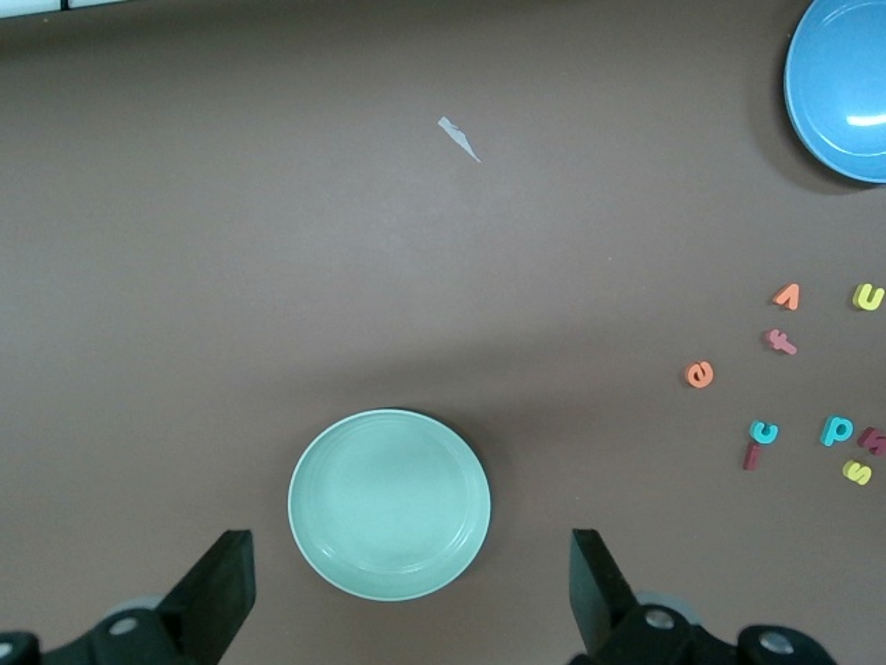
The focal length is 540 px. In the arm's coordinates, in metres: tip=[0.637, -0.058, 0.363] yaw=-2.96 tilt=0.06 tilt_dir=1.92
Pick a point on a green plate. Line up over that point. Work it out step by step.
Green plate: pixel (389, 503)
Where the gripper would land: (433, 346)
Error right in the picture ≈ -0.048 m
Error up in the picture ≈ -0.160 m
Picture right, in the arm's axes = (cos(yaw), sin(yaw)) = (cos(-2.96), sin(-2.96)) = (-0.984, -0.181)
Picture up, in the arm's axes = (-sin(yaw), cos(yaw)) = (0.181, -0.984)
Move = error right * picture right + error up * picture up = -0.048 * (-0.984, -0.181) + (-0.160) * (0.181, -0.984) = (0.018, 0.166) m
New position = tip + move = (0.637, -0.058) + (0.018, 0.166) = (0.655, 0.108) m
Length of the move = sqrt(0.018^2 + 0.166^2) = 0.167 m
Already lined up (within 0.02 m)? 0.167 >= 0.02, so no
